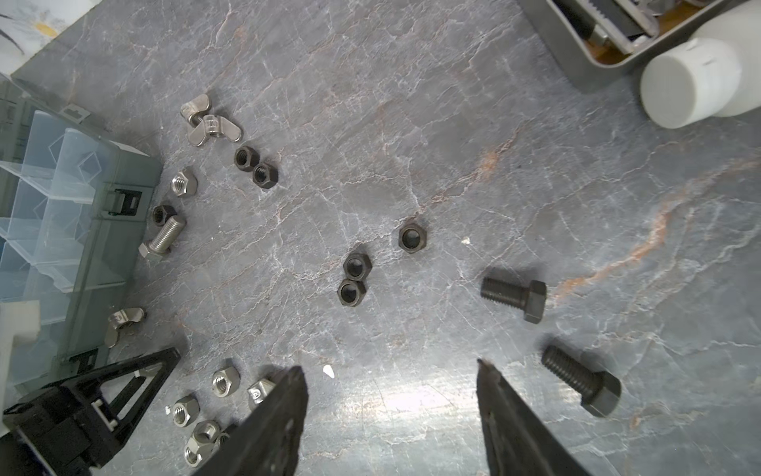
In order to be centred horizontally, the white bottle at (700, 78) would have to be shifted to the left.
The sideways direction that takes the gripper away from the metal tray at (594, 66) is left.
